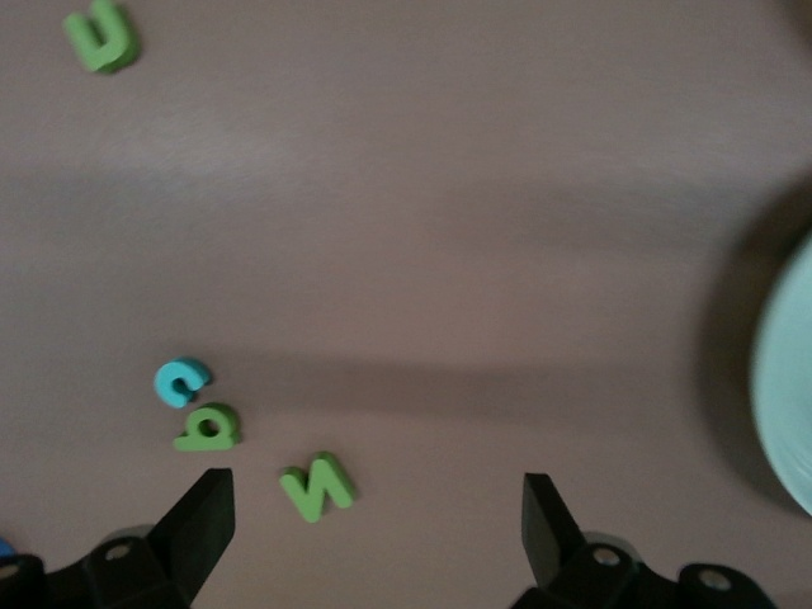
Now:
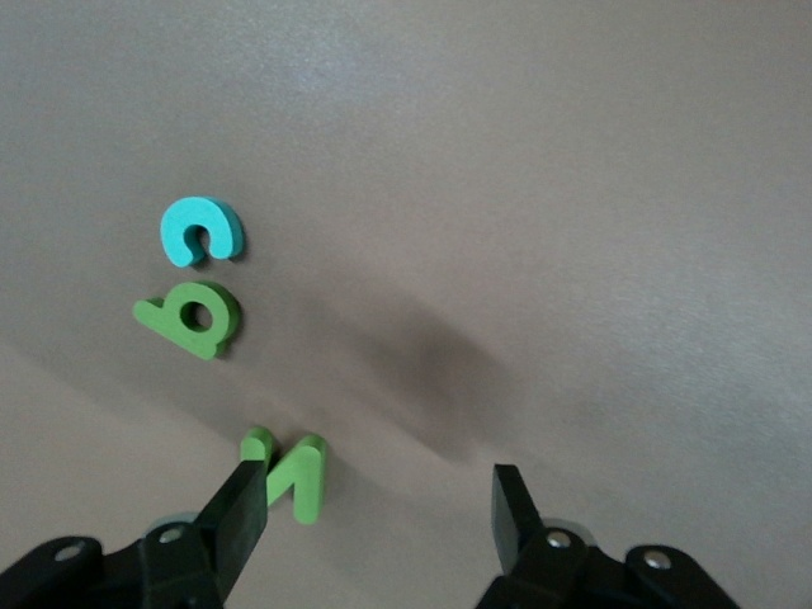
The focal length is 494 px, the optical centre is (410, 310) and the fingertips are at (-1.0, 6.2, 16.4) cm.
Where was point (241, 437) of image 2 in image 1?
[279, 479]
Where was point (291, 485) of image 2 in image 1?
[323, 489]
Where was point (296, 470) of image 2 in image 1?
[320, 478]
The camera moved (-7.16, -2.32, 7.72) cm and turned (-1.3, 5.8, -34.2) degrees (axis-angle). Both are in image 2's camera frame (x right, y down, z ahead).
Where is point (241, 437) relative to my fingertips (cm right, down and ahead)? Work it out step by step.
In image 1: (279, 479)
Lens distortion: small
Corrected for the turn = (279, 479) rotated by (1.3, -5.8, 34.2) degrees = (155, 353)
Shift in x = 155 - 241 = -86 px
Pixels from centre = 155 - 410 = -255 px
Depth = (focal length * move right - pixels from centre * move ahead) / shift = (494 * (-7.16) - (-255) * 7.72) / (-86) = (-3537.04 - (-1968.6)) / (-86) = -1568.44 / (-86) = 18.2 cm
Right of the camera = (x - centre x) * depth / focal length = (241 - 410) * 18.2 / 494 = -6.2 cm
Down from the camera = (y - centre y) * depth / focal length = (437 - 310) * 18.2 / 494 = 4.7 cm
From the fingertips = (right, down, depth) - fingertips = (-6.2, 4.7, 18.2) - (-1.0, 6.2, 16.4) = (-5.2, -1.5, 1.8) cm
Between the fingers? no
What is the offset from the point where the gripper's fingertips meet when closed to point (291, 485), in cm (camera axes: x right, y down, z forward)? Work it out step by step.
In image 1: (323, 489)
Lens distortion: small
Corrected for the turn = (323, 489) rotated by (1.3, -5.8, 34.2) degrees = (188, 386)
Shift in x = 188 - 291 = -103 px
Pixels from centre = 188 - 410 = -222 px
Depth = (focal length * move right - pixels from centre * move ahead) / shift = (494 * (-7.16) - (-222) * 7.72) / (-103) = (-3537.04 - (-1713.84)) / (-103) = -1823.2 / (-103) = 17.7 cm
Right of the camera = (x - centre x) * depth / focal length = (291 - 410) * 17.7 / 494 = -4.3 cm
Down from the camera = (y - centre y) * depth / focal length = (485 - 310) * 17.7 / 494 = 6.3 cm
From the fingertips = (right, down, depth) - fingertips = (-4.3, 6.3, 17.7) - (-1.0, 6.2, 16.4) = (-3.3, 0.1, 1.3) cm
Between the fingers? maybe
